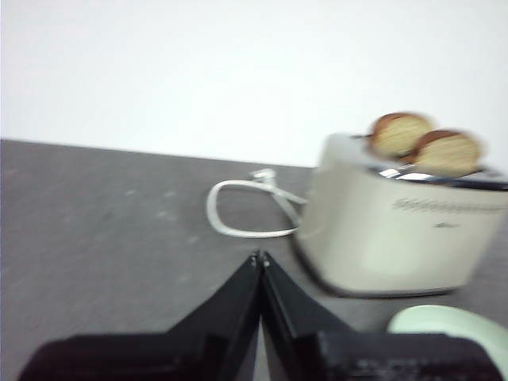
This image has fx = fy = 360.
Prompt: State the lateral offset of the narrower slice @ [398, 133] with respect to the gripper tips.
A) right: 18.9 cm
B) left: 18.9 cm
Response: A

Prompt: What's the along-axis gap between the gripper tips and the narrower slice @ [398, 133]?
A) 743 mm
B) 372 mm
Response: B

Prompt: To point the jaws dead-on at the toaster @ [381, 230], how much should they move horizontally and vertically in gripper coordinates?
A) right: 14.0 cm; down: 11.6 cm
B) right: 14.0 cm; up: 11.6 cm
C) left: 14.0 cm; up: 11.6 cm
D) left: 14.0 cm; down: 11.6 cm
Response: A

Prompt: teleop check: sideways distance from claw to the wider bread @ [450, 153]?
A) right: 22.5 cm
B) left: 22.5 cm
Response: A

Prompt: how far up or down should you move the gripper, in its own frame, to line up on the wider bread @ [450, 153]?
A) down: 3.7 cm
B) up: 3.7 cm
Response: A

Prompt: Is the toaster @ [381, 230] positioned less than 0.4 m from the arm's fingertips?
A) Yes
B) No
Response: A

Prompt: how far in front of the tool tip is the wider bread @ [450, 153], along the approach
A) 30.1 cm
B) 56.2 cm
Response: A

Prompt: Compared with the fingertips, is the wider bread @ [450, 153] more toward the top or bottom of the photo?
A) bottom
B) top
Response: B

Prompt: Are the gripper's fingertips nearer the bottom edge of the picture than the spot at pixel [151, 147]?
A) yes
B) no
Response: A

